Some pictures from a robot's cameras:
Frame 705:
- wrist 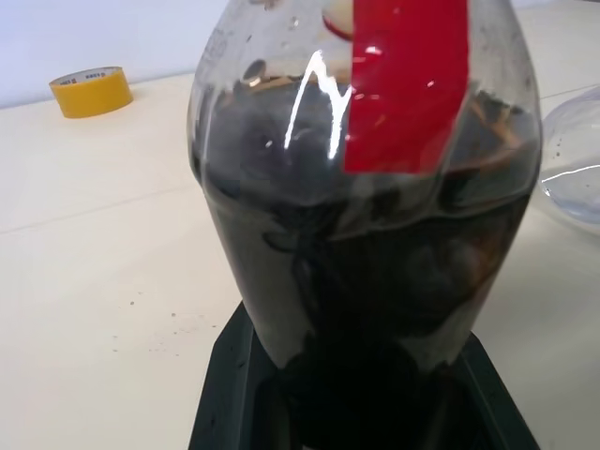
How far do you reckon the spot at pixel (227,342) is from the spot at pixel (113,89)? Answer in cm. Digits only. 47.6
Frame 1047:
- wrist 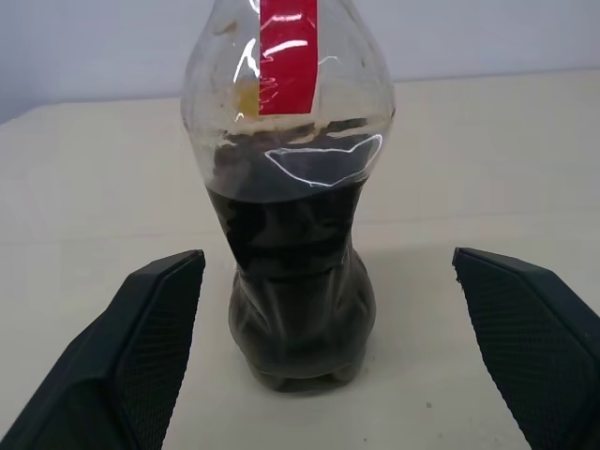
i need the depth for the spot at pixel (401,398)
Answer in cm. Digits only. 13.7
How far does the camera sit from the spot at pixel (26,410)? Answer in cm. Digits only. 5.4
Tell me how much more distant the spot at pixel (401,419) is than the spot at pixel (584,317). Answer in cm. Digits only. 6.7
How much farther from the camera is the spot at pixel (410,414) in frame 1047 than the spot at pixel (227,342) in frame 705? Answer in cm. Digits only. 6.3
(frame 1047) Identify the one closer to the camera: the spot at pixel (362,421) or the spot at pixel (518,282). spot at pixel (518,282)
